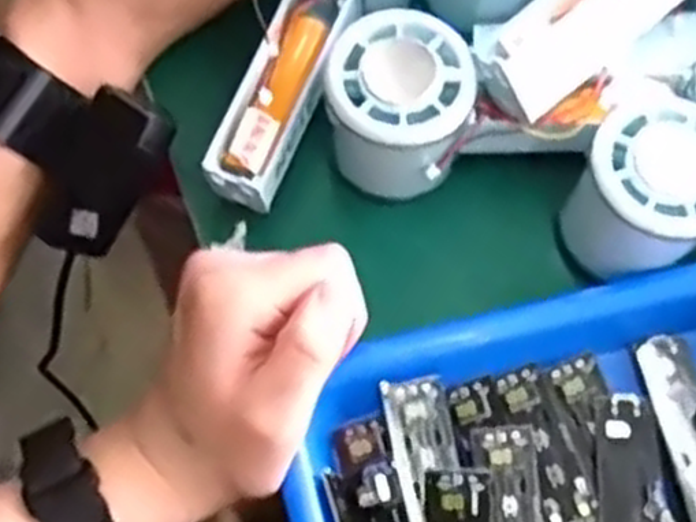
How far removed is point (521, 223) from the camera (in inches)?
17.71

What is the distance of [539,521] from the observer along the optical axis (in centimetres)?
38.0

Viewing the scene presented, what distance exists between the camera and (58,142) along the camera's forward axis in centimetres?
44.1

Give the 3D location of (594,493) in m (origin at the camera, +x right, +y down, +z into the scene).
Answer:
(0.093, 0.088, 0.385)

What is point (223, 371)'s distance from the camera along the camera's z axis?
1.166 feet

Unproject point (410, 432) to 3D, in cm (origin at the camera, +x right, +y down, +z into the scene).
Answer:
(2.4, 6.4, 38.4)

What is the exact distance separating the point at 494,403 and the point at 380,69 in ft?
0.450

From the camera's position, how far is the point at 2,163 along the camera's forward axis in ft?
1.424

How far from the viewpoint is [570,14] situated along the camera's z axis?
1.301 ft

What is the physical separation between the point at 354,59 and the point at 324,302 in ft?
0.353

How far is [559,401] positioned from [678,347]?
0.054 meters

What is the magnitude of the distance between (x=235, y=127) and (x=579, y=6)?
14.3 cm

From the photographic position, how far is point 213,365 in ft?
1.167

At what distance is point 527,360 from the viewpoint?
40.7cm

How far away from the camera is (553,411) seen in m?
0.400

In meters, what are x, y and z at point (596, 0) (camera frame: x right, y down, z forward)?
(0.095, -0.098, 0.398)
